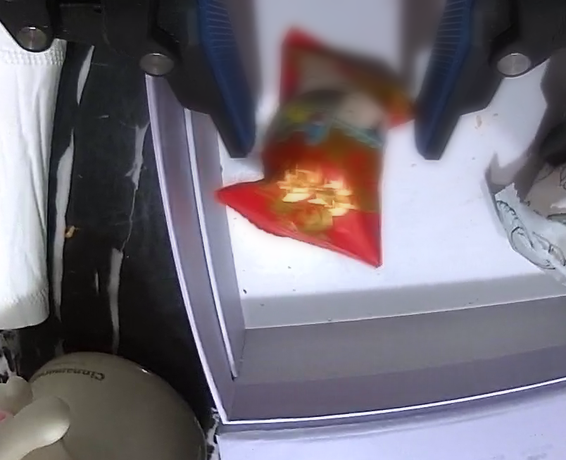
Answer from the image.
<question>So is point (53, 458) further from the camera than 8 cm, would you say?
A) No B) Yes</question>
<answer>B</answer>
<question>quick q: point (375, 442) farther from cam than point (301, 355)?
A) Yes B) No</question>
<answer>B</answer>
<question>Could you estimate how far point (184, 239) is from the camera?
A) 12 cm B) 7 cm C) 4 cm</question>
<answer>A</answer>
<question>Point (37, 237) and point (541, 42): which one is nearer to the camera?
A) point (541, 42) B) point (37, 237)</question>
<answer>A</answer>
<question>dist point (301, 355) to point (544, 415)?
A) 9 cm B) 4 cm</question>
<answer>A</answer>
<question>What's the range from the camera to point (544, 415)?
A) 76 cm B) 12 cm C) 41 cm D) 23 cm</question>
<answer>B</answer>
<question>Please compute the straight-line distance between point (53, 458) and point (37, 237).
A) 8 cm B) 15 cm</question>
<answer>A</answer>
